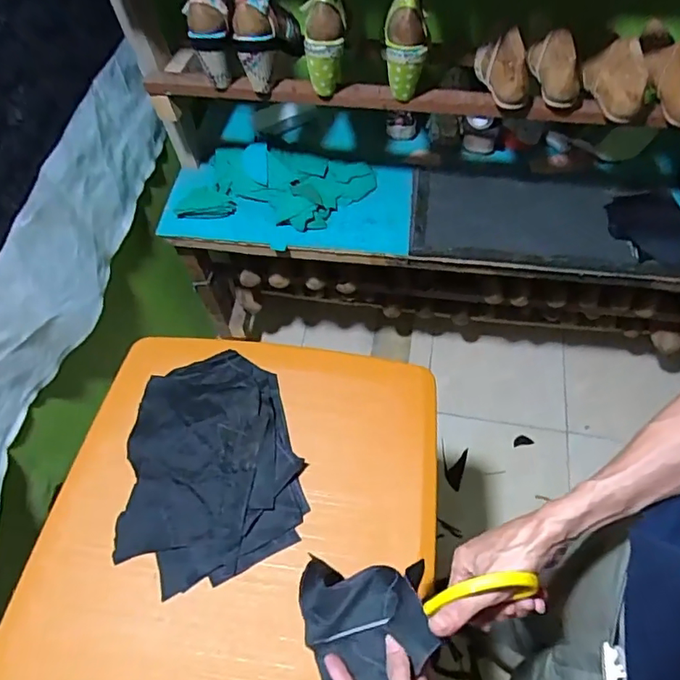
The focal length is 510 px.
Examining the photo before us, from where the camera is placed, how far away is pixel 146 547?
647mm

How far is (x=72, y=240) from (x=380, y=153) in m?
0.706

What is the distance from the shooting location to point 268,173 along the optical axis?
3.484 feet

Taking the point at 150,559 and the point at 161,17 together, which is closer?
the point at 150,559

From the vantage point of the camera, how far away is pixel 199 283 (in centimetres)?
125.0

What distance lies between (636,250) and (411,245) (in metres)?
0.449

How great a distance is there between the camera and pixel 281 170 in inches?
42.02

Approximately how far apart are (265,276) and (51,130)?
0.578 meters

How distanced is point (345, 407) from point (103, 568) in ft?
1.183

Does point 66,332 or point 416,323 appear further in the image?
point 416,323

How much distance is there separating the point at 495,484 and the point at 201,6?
126.4 centimetres

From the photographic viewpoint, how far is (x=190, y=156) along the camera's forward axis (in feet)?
3.787

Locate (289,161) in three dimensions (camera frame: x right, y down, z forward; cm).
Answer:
(-10.5, -37.9, 107.4)

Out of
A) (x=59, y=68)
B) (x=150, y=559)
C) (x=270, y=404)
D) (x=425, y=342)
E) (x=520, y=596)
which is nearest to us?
(x=520, y=596)

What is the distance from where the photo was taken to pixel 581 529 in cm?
44.5

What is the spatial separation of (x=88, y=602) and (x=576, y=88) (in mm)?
990

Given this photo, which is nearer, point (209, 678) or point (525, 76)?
point (209, 678)

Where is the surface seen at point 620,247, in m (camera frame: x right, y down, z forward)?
(0.564, -0.186, 0.986)

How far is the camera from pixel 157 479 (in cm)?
68.5

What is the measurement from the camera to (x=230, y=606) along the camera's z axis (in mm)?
610

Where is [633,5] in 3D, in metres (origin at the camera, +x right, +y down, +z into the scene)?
(0.530, -0.604, 0.876)

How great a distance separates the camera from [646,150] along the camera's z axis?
1126 millimetres

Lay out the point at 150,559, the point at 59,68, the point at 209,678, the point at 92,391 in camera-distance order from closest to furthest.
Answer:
the point at 209,678 < the point at 150,559 < the point at 59,68 < the point at 92,391
